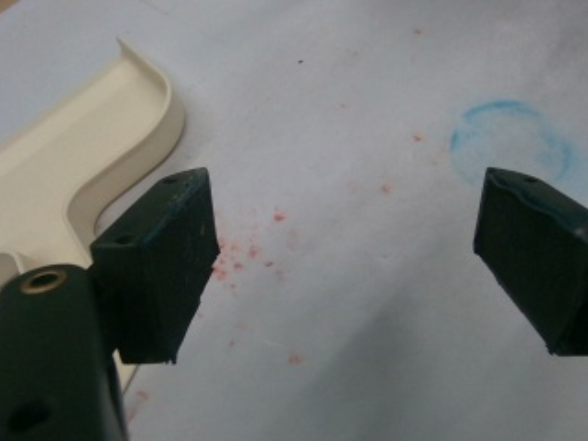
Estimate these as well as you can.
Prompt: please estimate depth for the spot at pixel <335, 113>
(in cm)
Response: 19.0

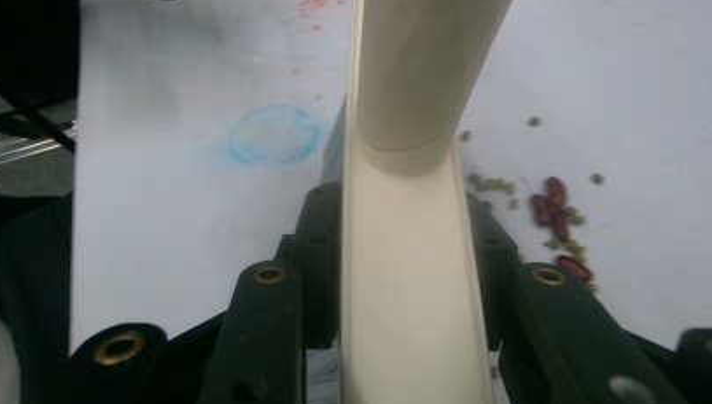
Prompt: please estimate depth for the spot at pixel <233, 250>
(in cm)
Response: 16.9

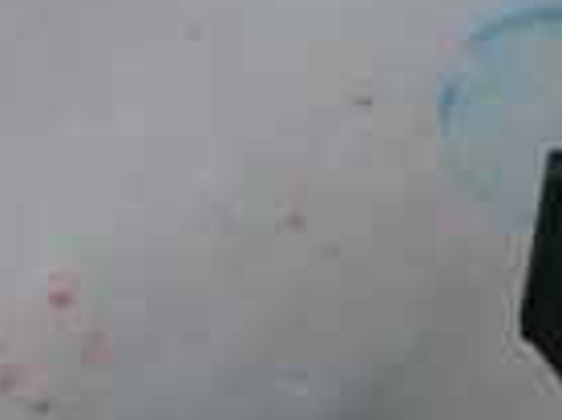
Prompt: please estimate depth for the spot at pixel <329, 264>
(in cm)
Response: 15.6

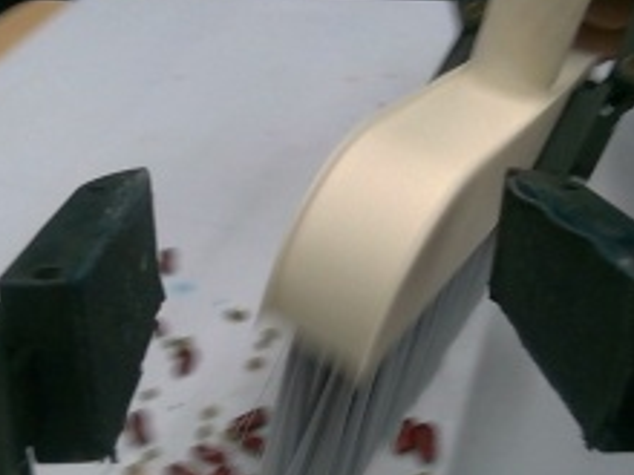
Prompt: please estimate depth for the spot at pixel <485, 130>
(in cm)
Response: 14.5

